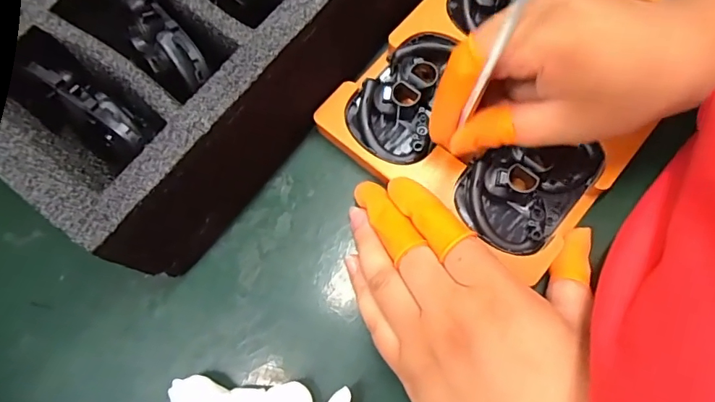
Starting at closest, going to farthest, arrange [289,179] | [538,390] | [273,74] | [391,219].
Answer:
[538,390], [273,74], [391,219], [289,179]

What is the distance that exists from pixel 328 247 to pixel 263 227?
0.131 feet

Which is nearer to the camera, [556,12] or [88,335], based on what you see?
[556,12]

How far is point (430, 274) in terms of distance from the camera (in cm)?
22.7

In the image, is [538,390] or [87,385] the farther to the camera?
[87,385]

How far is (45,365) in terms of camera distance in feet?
0.86

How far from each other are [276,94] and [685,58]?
0.18 m

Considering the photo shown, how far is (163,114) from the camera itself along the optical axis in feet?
0.69

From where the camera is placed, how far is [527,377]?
7.74 inches

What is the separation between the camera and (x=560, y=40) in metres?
0.20

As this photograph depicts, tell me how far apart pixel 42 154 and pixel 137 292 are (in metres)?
0.10

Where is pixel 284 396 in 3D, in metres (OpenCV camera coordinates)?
(-0.036, 0.098, 0.237)

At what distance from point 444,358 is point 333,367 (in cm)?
6.8

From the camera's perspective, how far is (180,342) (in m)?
0.26

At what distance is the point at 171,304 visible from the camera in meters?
0.27

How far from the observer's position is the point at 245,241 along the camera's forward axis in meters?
0.27

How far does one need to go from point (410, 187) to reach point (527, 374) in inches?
4.17

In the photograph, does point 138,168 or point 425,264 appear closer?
point 138,168

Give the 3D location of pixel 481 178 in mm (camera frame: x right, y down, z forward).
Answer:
(68, -12, 261)

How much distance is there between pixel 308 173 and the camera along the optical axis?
287 millimetres

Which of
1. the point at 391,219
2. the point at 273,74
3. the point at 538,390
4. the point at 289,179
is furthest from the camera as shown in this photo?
the point at 289,179

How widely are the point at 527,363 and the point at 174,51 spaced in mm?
213

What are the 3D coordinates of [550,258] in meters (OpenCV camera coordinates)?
(0.102, 0.031, 0.252)
